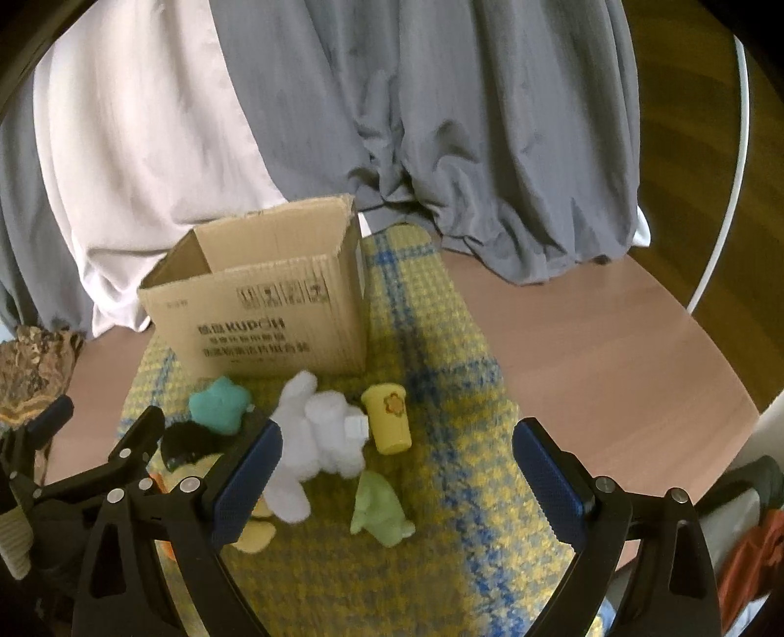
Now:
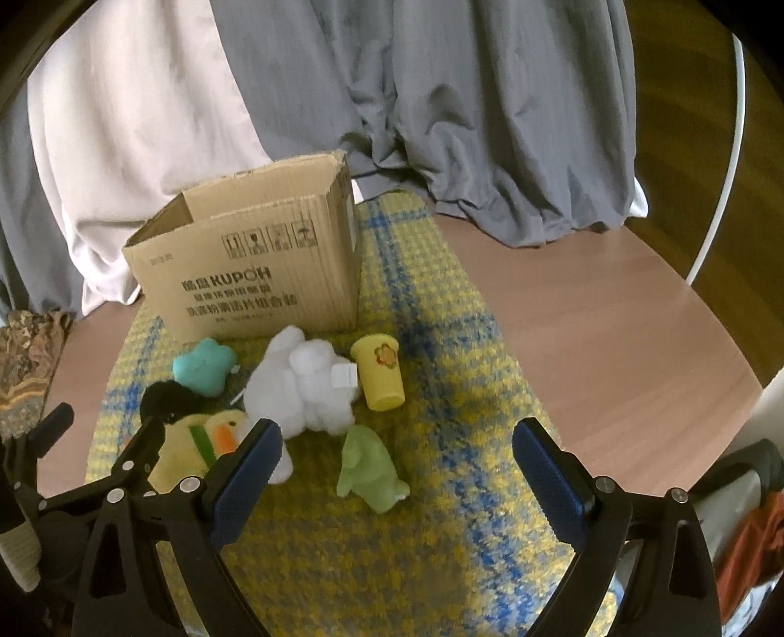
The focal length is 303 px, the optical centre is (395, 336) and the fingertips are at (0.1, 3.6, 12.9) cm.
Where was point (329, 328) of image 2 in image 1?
[340, 372]
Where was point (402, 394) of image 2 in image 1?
[408, 440]
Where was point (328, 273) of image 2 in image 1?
[339, 325]
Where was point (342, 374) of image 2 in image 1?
[355, 426]
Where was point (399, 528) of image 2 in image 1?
[405, 559]
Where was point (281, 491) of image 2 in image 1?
[298, 526]
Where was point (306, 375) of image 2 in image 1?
[321, 424]
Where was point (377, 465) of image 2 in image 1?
[387, 507]
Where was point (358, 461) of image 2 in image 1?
[370, 504]
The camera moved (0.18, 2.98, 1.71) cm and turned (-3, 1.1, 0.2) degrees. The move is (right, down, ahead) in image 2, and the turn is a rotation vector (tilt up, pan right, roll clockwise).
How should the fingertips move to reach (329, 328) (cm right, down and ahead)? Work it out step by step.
Match in image 1: (340, 372)
Lens distortion: small
Without the rotation = (340, 372) rotated by (3, -1.1, -0.2) degrees = (334, 356)
Parallax in y = 356 - 328 = 28 px
Pixels from centre = 356 - 336 = 20 px
Depth = (focal length × move down - pixels from centre × move ahead) / parallax = (303 × 2.98 - 20 × 1.71) / 28 = (902.94 - 34.2) / 28 = 868.74 / 28 = 31.0 cm
Right of the camera = (x - centre x) × depth / focal length = (329 - 395) × 31.0 / 303 = -6.8 cm
Down from the camera = (y - centre y) × depth / focal length = (328 - 336) × 31.0 / 303 = -0.8 cm
Offset = (right, down, depth) - fingertips = (-6.8, -0.8, 31.0) - (0.1, 3.6, 12.9) = (-6.9, -4.4, 18.1) cm
Between the fingers? no
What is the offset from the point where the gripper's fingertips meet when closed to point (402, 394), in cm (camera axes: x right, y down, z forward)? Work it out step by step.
Match in image 1: (408, 440)
Lens distortion: too large to triangulate
Depth by eye ≈ 23.5 cm
Right of the camera = (x - centre x) × depth / focal length = (402 - 395) × 23.5 / 303 = 0.5 cm
Down from the camera = (y - centre y) × depth / focal length = (394 - 336) × 23.5 / 303 = 4.5 cm
Offset = (right, down, depth) - fingertips = (0.5, 4.5, 23.5) - (0.1, 3.6, 12.9) = (0.4, 0.9, 10.6) cm
Between the fingers? no
